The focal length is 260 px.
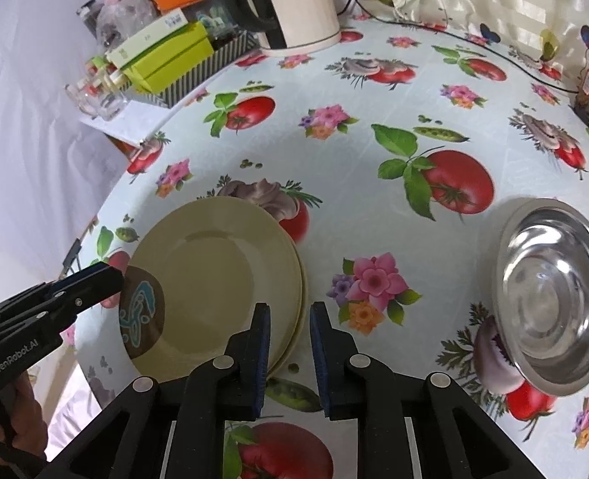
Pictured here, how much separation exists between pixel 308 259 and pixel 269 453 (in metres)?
0.142

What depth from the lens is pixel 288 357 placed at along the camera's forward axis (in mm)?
162

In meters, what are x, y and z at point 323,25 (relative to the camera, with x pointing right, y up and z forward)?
(0.049, 0.333, 0.311)

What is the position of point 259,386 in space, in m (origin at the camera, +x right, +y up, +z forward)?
(-0.011, -0.046, 0.073)

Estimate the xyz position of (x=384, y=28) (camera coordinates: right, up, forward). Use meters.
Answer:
(0.169, 0.390, 0.351)

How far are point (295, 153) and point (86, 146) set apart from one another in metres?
1.011

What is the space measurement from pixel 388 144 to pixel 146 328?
0.255 meters

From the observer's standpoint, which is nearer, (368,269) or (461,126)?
(368,269)

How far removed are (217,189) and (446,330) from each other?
229mm

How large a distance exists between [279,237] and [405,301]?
9.3 cm

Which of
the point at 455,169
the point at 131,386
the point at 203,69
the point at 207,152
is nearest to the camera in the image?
the point at 131,386

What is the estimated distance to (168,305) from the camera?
17.9cm

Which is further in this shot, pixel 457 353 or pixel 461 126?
pixel 461 126

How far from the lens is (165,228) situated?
20.0 cm

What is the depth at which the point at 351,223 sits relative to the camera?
0.636 ft

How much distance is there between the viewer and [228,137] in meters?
0.281

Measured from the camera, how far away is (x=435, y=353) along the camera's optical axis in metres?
0.138

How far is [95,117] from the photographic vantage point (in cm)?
56.3

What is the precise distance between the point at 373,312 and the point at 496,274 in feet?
0.269

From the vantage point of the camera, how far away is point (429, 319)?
0.149 metres

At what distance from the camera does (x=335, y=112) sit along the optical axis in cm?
25.5

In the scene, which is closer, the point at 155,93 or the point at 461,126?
the point at 461,126

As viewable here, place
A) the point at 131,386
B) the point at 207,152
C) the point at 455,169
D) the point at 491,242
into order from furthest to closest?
the point at 207,152 → the point at 455,169 → the point at 491,242 → the point at 131,386
